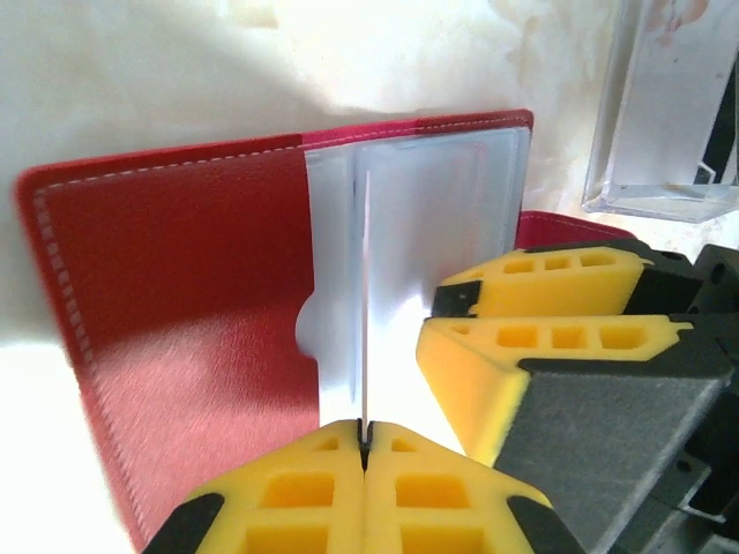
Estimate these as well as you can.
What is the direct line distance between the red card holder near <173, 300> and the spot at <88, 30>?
53 millimetres
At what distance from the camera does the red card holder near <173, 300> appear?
100 millimetres
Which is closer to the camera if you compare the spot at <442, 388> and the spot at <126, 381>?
the spot at <126, 381>
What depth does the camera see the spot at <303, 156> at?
109 millimetres
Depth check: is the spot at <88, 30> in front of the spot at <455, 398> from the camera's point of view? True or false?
true
